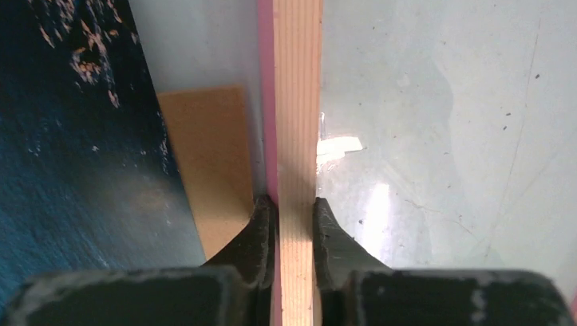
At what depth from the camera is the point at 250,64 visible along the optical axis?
0.120 m

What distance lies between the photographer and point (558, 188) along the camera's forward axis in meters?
0.222

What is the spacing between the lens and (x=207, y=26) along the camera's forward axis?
0.110m

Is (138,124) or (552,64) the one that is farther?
(552,64)

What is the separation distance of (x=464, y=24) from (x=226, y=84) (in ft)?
0.333

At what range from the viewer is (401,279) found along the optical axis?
0.033 metres

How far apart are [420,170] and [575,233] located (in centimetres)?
19.5

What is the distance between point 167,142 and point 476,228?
19.4 cm

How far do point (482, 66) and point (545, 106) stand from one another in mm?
59

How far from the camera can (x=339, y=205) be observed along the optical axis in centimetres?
16.7

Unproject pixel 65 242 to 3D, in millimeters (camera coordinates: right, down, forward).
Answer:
(-81, 29, 128)

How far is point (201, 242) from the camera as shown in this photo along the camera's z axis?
147mm

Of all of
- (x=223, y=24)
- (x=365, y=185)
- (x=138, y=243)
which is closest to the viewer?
(x=223, y=24)

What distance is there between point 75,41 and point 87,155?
3.6cm

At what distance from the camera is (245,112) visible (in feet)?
0.413

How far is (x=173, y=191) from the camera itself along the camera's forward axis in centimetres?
13.2

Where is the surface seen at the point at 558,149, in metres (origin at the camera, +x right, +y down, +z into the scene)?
(0.166, -0.008, 0.201)

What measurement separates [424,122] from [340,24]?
2.55 inches

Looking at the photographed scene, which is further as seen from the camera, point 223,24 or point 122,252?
point 122,252

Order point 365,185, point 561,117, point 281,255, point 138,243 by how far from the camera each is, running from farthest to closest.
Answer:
point 561,117 > point 365,185 > point 138,243 > point 281,255

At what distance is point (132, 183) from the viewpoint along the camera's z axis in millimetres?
125

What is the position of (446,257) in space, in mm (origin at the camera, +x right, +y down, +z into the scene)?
(104, 62, 219)

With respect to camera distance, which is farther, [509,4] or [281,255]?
[509,4]
